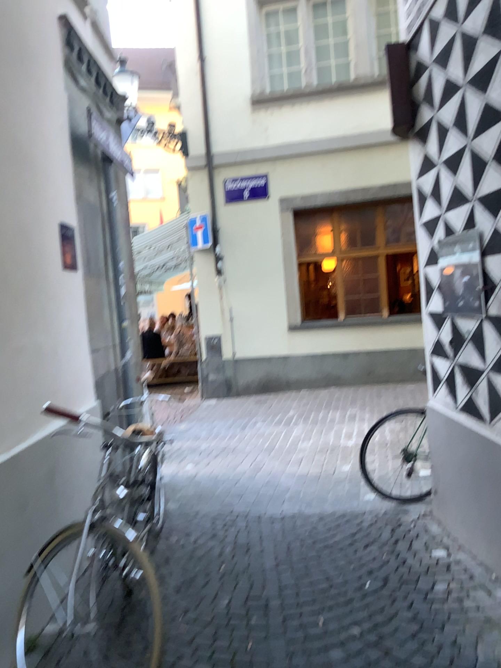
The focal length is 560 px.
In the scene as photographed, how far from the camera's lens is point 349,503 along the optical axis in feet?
12.9

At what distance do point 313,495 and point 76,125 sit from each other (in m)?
3.13

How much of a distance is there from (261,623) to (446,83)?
8.79 feet

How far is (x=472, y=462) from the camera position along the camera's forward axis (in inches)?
109

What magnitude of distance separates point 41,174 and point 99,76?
1710mm

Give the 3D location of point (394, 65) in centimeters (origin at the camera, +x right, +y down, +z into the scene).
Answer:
(85, -153, 325)

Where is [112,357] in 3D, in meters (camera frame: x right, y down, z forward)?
(-1.04, 0.23, 4.21)

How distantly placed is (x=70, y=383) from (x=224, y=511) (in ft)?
4.88

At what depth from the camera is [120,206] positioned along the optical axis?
4578 mm

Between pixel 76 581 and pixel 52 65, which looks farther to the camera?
pixel 52 65

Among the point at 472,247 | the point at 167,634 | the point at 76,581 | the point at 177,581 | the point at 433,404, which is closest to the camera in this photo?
the point at 76,581

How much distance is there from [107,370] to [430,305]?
2.30 metres

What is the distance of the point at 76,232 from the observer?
3557 mm

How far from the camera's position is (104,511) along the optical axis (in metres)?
1.91

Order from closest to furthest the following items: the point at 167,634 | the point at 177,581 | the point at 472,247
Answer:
the point at 167,634 → the point at 472,247 → the point at 177,581

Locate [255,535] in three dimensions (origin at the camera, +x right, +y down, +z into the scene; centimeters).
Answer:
(4, 131, 348)

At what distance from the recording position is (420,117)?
3145 millimetres

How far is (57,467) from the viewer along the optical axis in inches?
110

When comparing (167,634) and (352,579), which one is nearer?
(167,634)

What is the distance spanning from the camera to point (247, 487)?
4480 millimetres

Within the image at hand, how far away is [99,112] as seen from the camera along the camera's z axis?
425 centimetres

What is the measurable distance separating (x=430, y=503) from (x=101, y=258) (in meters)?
2.89

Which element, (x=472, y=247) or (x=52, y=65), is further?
(x=52, y=65)
